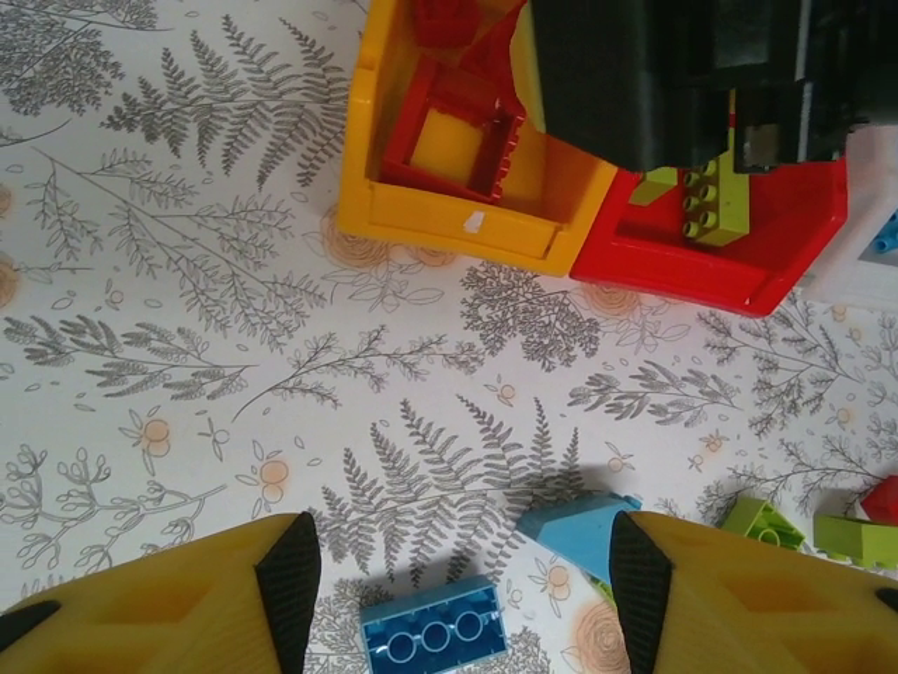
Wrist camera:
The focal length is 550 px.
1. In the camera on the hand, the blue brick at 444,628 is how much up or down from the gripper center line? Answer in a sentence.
Go 15.7cm down.
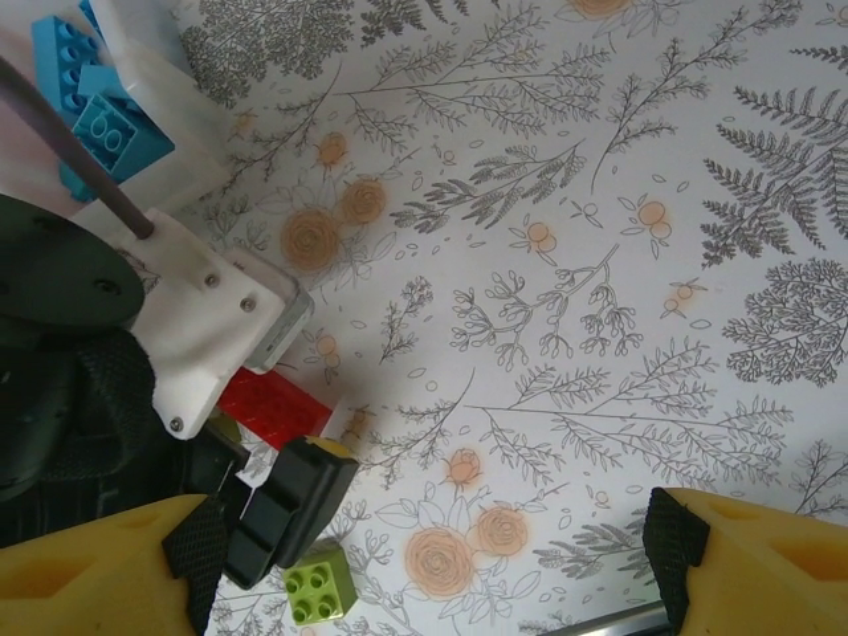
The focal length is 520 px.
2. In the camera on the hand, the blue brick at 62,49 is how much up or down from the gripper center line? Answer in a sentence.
Go 8.9cm up.
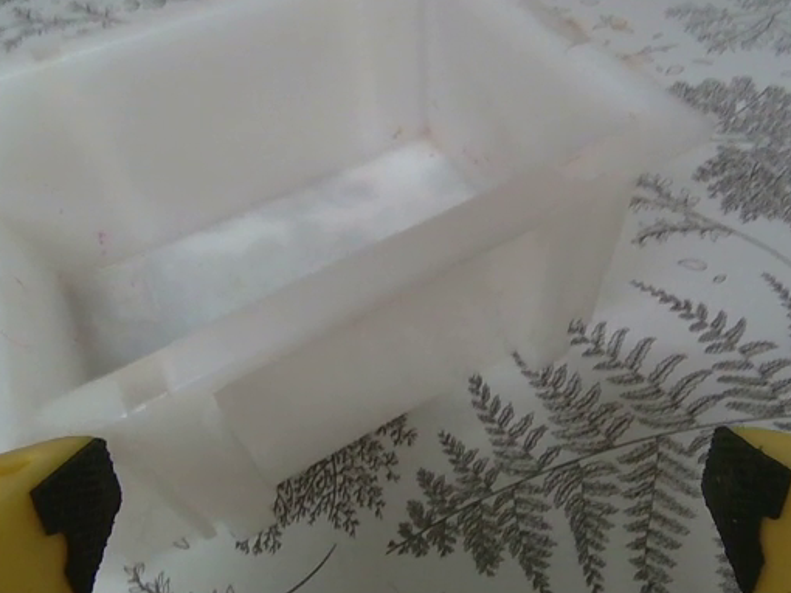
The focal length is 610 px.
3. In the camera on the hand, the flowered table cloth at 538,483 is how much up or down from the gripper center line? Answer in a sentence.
Go 5.6cm down.
